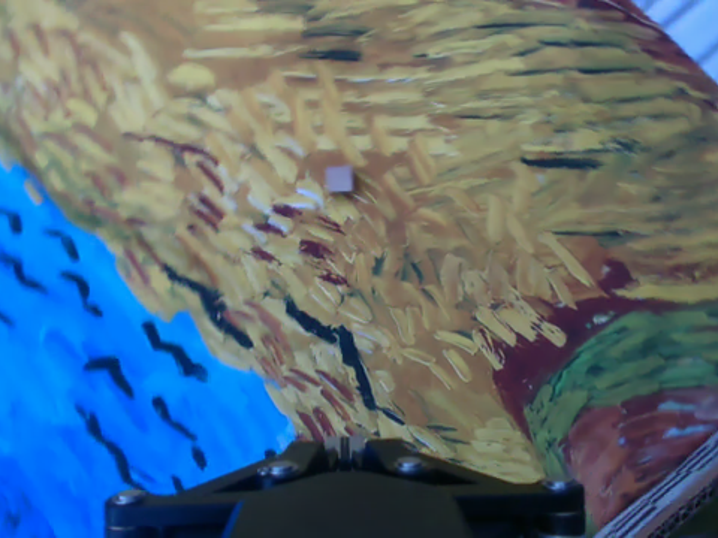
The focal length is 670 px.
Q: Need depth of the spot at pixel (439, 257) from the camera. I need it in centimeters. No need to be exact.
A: About 54 cm.
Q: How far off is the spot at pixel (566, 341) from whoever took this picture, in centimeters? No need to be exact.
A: About 54 cm.
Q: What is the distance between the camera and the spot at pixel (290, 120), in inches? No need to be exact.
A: About 21 in.
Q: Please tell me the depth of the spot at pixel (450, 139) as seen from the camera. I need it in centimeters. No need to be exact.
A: About 54 cm.
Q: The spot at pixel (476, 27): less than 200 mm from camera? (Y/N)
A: N.
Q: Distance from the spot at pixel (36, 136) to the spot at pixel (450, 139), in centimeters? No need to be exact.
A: About 33 cm.
